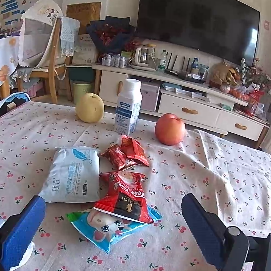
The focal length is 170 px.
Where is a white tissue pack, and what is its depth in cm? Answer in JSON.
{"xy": [75, 176], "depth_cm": 27.2}
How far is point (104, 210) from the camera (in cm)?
20.2
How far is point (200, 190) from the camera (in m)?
0.286
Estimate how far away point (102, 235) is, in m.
0.181
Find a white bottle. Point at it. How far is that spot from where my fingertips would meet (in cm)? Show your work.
Where the fingertips would meet: pixel (116, 196), depth: about 12.9 cm
White bottle: pixel (128, 109), depth: about 38.4 cm
Ahead = object depth - fingertip depth = 38.4 - 12.9 = 25.5 cm
Right of the fingertips: about 3.0 cm
Down from the fingertips: about -13.0 cm
Total distance = sqrt(ahead^2 + right^2 + down^2) = sqrt(25.5^2 + 3.0^2 + (-13.0)^2) = 28.8 cm
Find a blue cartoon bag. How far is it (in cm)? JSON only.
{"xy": [111, 228], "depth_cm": 18.8}
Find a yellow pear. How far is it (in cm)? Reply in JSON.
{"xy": [89, 107], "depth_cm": 42.7}
